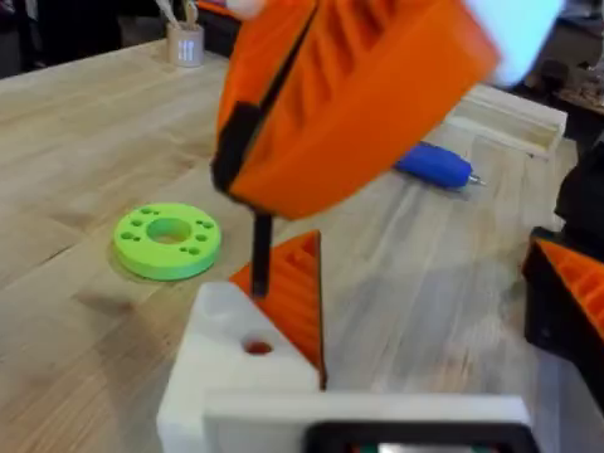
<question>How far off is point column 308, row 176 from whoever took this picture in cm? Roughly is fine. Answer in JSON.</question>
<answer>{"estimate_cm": 10}</answer>
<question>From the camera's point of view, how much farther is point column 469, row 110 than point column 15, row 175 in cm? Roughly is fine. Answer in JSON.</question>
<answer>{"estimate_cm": 33}</answer>
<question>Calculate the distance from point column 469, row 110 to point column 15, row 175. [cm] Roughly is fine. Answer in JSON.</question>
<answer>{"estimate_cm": 69}</answer>
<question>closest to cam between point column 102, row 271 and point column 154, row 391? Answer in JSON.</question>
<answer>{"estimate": "point column 154, row 391"}</answer>
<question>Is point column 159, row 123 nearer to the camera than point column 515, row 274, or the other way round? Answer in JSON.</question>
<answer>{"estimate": "point column 515, row 274"}</answer>
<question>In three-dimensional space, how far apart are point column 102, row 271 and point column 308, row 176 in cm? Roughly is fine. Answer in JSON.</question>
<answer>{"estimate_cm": 33}</answer>
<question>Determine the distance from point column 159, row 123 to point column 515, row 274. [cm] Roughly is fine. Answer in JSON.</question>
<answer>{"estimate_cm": 47}</answer>
